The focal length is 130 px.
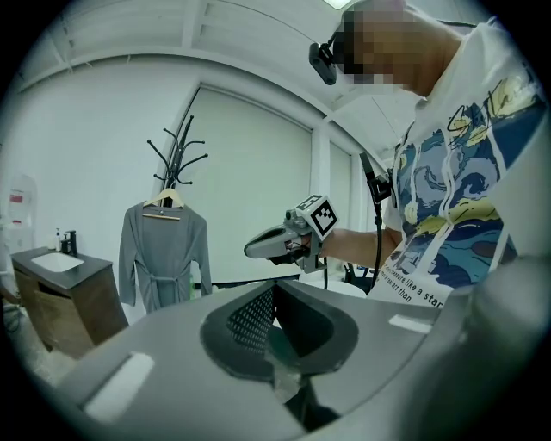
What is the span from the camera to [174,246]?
56.1 centimetres

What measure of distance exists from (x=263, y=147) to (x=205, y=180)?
69.9cm

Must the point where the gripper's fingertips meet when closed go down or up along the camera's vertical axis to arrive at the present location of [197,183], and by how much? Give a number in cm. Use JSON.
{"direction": "up", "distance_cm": 36.1}

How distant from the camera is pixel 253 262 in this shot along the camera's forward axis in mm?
1223

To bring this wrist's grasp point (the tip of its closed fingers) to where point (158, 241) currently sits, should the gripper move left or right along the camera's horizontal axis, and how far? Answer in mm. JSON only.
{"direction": "left", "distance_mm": 604}

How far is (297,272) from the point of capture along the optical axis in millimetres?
1458

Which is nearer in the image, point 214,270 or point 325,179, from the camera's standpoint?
point 214,270

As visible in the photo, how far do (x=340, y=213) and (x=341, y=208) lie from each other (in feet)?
0.269

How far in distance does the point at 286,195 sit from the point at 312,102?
1197 mm

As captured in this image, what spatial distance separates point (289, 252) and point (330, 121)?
206.3 cm

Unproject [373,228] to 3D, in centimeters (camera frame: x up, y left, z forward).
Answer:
(-19.6, -185.9, 215.0)

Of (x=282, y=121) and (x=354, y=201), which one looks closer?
(x=282, y=121)

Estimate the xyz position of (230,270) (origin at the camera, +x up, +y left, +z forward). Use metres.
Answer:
(-0.489, 0.425, 1.125)

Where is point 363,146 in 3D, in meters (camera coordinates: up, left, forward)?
(1.218, -1.489, 1.800)

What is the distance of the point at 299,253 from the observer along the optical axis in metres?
0.266

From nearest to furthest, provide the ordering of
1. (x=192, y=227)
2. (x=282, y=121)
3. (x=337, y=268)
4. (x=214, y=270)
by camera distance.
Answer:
(x=192, y=227) < (x=214, y=270) < (x=282, y=121) < (x=337, y=268)

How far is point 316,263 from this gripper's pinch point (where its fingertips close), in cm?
19.5

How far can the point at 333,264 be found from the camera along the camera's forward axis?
1.759 meters

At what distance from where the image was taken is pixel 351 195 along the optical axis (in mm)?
1948

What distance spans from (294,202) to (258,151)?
0.687 metres

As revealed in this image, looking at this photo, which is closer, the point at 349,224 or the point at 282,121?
the point at 282,121

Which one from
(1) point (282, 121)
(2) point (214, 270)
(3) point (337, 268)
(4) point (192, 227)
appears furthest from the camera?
(3) point (337, 268)

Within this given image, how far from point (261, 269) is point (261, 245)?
1.129 meters

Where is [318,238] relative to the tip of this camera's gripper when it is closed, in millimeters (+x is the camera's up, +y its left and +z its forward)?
(15, -76, 135)

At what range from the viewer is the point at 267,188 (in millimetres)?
1312

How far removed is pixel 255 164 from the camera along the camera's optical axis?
49.25 inches

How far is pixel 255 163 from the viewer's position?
1251 mm
